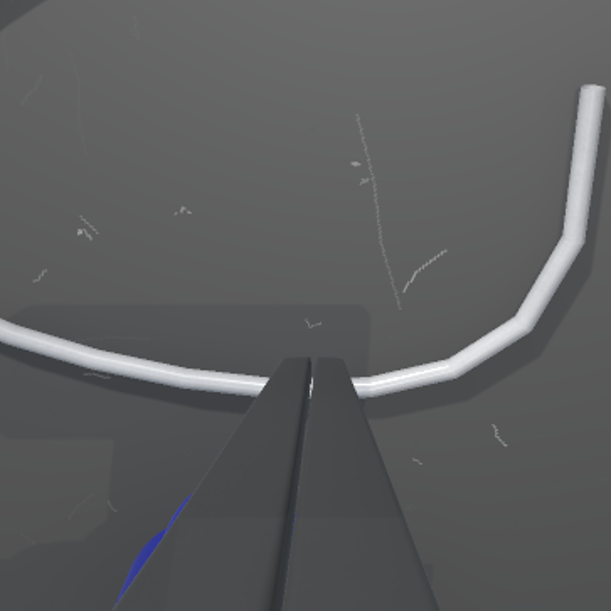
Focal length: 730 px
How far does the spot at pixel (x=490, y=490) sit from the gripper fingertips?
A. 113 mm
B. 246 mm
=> A
